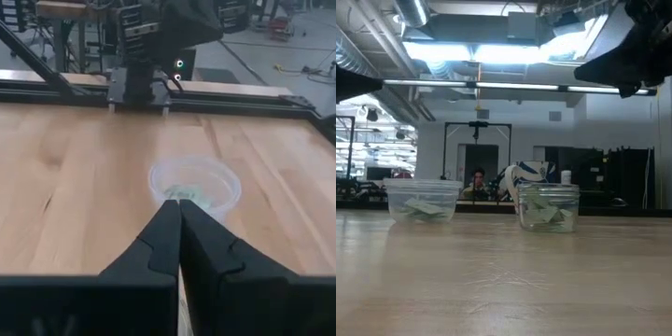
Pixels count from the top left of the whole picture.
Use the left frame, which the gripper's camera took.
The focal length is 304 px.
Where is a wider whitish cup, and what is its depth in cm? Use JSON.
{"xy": [192, 187], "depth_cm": 40.3}
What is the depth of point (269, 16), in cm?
465.8
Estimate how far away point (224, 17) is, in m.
0.411
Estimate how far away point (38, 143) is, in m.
0.483
